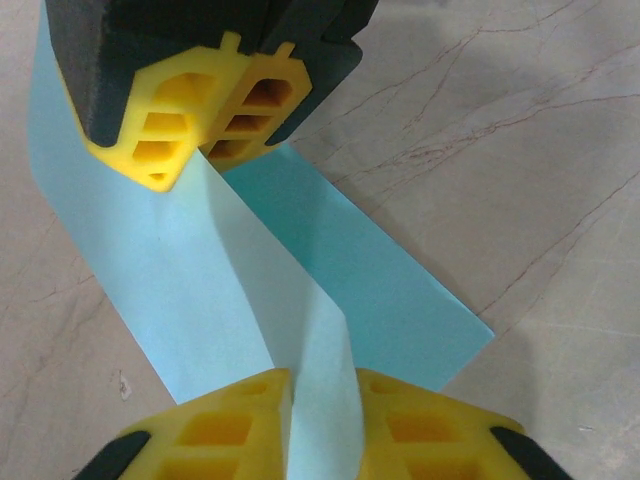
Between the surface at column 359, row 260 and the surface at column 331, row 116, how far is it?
~5.7 cm
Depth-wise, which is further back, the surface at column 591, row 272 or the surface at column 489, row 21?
The surface at column 489, row 21 is farther.
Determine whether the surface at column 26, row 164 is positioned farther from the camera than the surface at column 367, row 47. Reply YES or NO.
YES
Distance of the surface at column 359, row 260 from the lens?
13.6 cm, roughly.
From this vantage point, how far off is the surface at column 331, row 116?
Somewhere near 15.1 cm.
